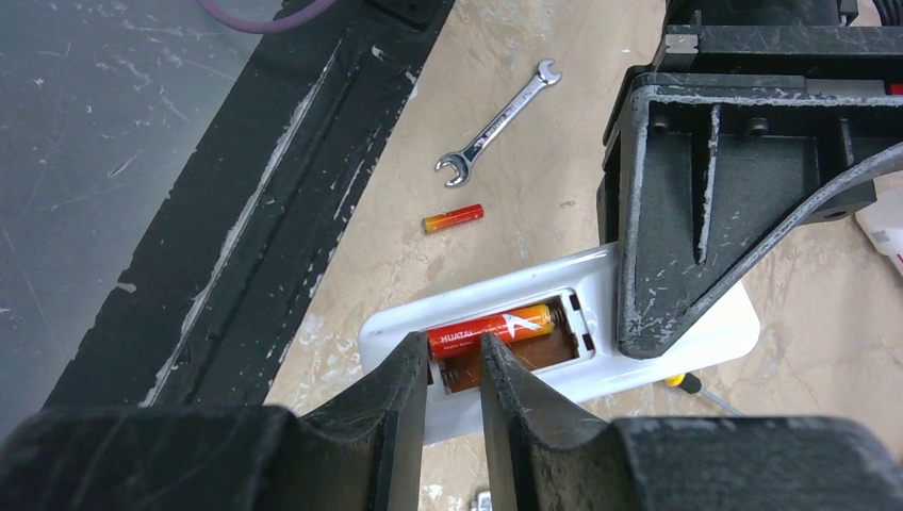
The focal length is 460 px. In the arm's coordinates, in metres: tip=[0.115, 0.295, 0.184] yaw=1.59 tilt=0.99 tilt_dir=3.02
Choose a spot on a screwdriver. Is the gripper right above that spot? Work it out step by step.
Screwdriver: at (694, 383)
Where the gripper would land: (452, 343)
Offset right in the image ~ 0.210 m
Offset up in the image ~ -0.033 m
Image right, in the arm's axes = (cos(yaw), sin(yaw)) = (cos(1.59), sin(1.59)) = (-0.019, 1.000)
Image up, in the arm's axes = (-sin(yaw), cos(yaw)) = (-1.000, -0.019)
Move = offset right * image right + offset up * image up = 0.210 * (-0.019, 1.000) + (-0.033) * (-1.000, -0.019) = (0.029, 0.211) m
Target = tip + move = (0.115, 0.295) + (0.029, 0.211) = (0.144, 0.506) m
Length of the move = sqrt(0.029**2 + 0.211**2) = 0.213 m
Lined up (within 0.02 m)? 0.213 >= 0.02, so no
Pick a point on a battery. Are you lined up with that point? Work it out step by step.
Battery: at (525, 324)
Where the gripper would land: (452, 343)
Offset right in the image ~ 0.024 m
Offset up in the image ~ 0.006 m
Image right, in the arm's axes = (cos(yaw), sin(yaw)) = (cos(1.59), sin(1.59)) = (-0.019, 1.000)
Image up, in the arm's axes = (-sin(yaw), cos(yaw)) = (-1.000, -0.019)
Move = offset right * image right + offset up * image up = 0.024 * (-0.019, 1.000) + 0.006 * (-1.000, -0.019) = (-0.006, 0.024) m
Target = tip + move = (0.115, 0.295) + (-0.006, 0.024) = (0.109, 0.319) m
Length of the move = sqrt((-0.006)**2 + 0.024**2) = 0.025 m
Lined up (within 0.02 m)? 0.025 >= 0.02, so no
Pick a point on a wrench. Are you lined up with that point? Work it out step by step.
Wrench: at (459, 160)
Where the gripper would land: (452, 343)
Offset right in the image ~ 0.038 m
Offset up in the image ~ 0.128 m
Image right, in the arm's axes = (cos(yaw), sin(yaw)) = (cos(1.59), sin(1.59)) = (-0.019, 1.000)
Image up, in the arm's axes = (-sin(yaw), cos(yaw)) = (-1.000, -0.019)
Move = offset right * image right + offset up * image up = 0.038 * (-0.019, 1.000) + 0.128 * (-1.000, -0.019) = (-0.129, 0.036) m
Target = tip + move = (0.115, 0.295) + (-0.129, 0.036) = (-0.014, 0.331) m
Length of the move = sqrt((-0.129)**2 + 0.036**2) = 0.134 m
Lined up (within 0.02 m)? 0.134 >= 0.02, so no
